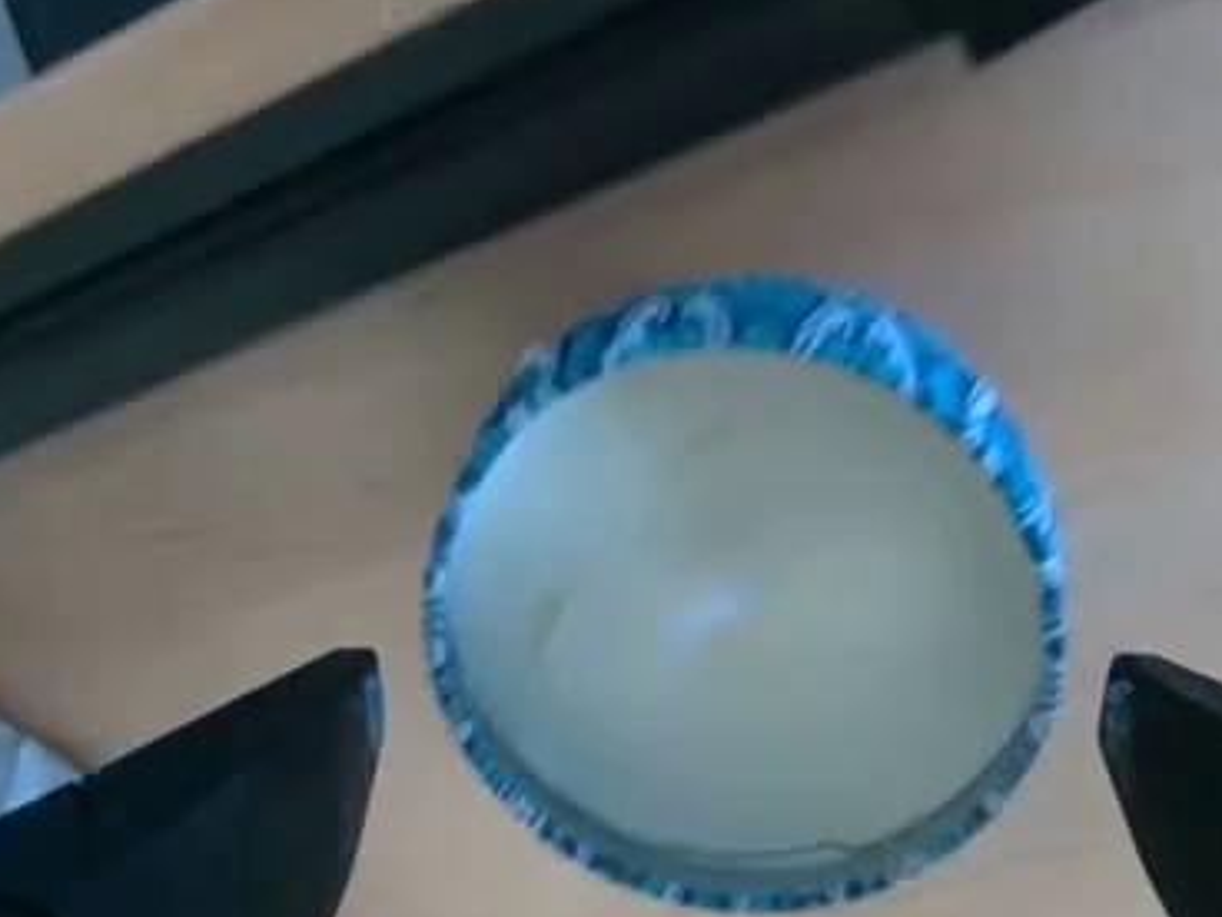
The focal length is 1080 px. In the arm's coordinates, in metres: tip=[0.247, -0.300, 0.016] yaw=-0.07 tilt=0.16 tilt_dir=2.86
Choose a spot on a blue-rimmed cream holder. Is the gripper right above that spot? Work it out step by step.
Blue-rimmed cream holder: pixel (742, 603)
Spot straight below the gripper: (756, 701)
Error right in the image ≈ -0.002 m
Error up in the image ≈ 0.011 m
Image right, in the arm's axes = (cos(yaw), sin(yaw)) = (cos(-0.07), sin(-0.07)) = (0.998, -0.070)
Image up, in the arm's axes = (-sin(yaw), cos(yaw)) = (0.070, 0.998)
Move = error right × image right + error up × image up = -0.002 × (0.998, -0.070) + 0.011 × (0.070, 0.998) = (-0.001, 0.011) m
New position = tip + move = (0.247, -0.300) + (-0.001, 0.011) = (0.246, -0.289) m
Length of the move = √((-0.001)² + 0.011²) = 0.011 m
Lined up (within 0.02 m)? 0.011 < 0.02, so yes
